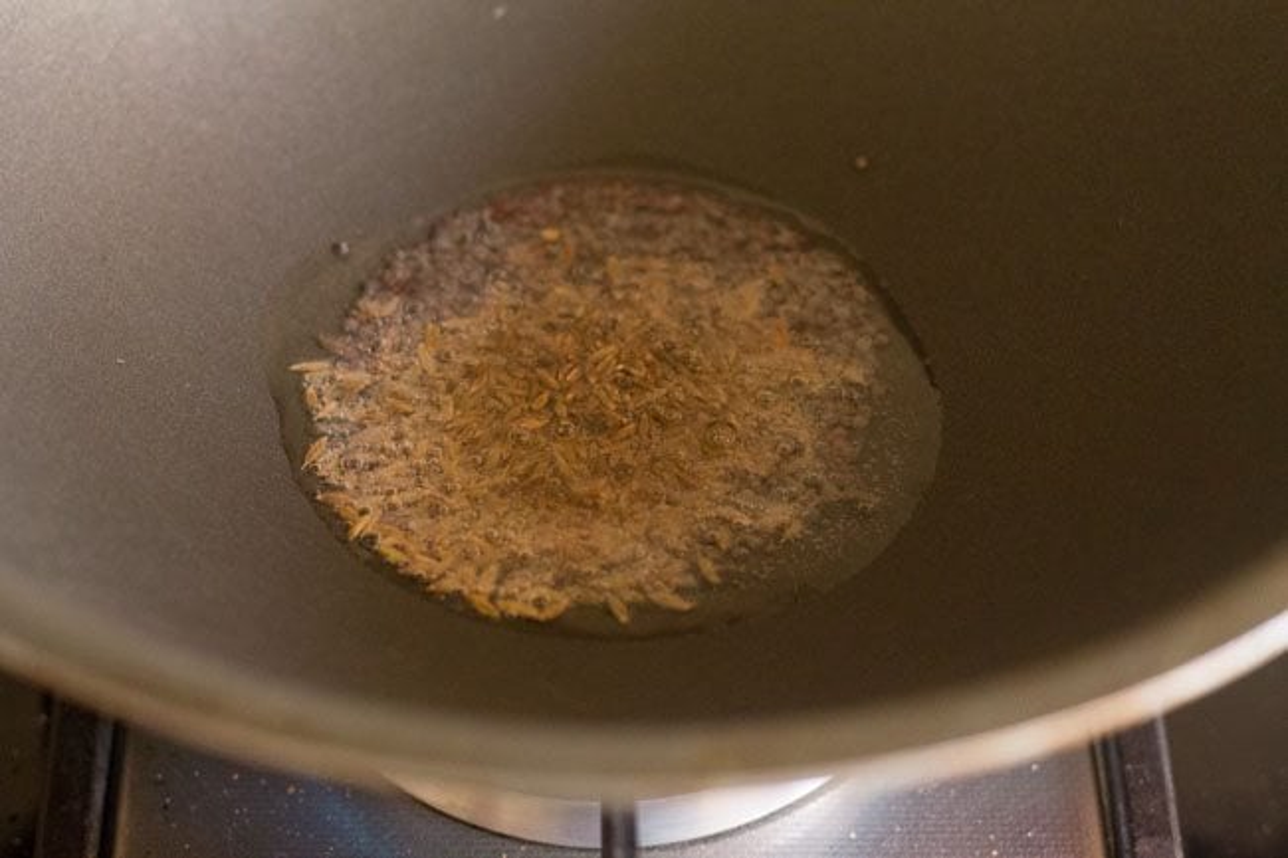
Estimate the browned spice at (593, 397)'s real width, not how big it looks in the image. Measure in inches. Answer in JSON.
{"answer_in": 2.9}
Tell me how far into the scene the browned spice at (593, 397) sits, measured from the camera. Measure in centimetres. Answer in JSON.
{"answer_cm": 33.8}
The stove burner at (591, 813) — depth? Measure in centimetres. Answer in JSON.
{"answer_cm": 28.2}
